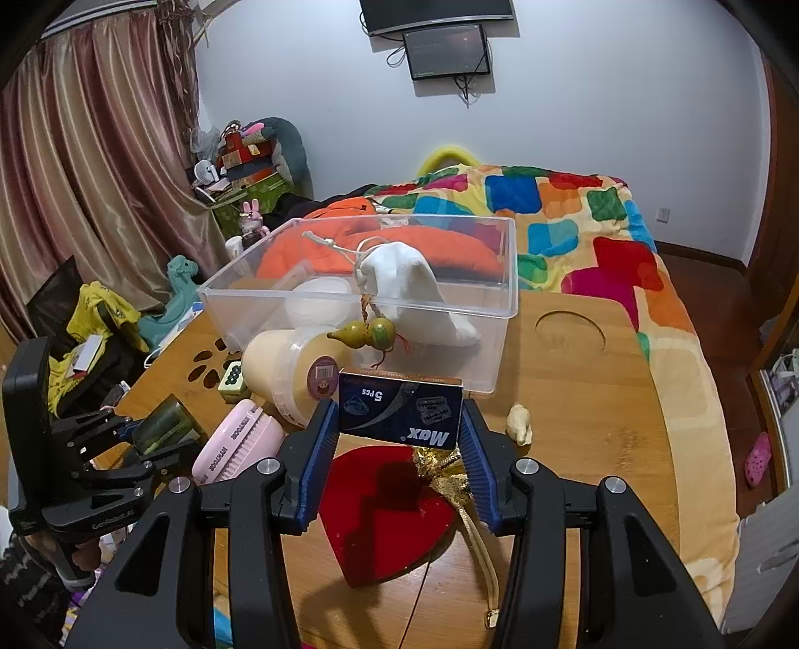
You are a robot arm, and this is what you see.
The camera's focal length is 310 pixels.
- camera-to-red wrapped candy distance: not in frame
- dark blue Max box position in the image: (x=400, y=415)
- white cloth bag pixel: (x=415, y=285)
